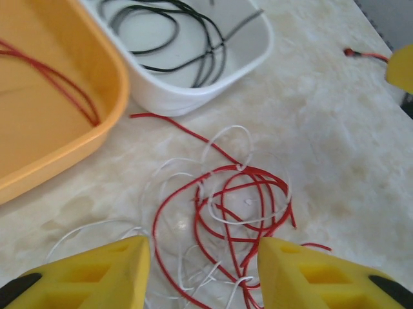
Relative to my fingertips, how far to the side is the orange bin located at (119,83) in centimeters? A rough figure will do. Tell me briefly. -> About 6 centimeters left, I think.
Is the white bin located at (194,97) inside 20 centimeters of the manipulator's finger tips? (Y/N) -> Y
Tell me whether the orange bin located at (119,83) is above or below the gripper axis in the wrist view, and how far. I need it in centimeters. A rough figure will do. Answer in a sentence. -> That's 4 centimeters up, gripper frame.
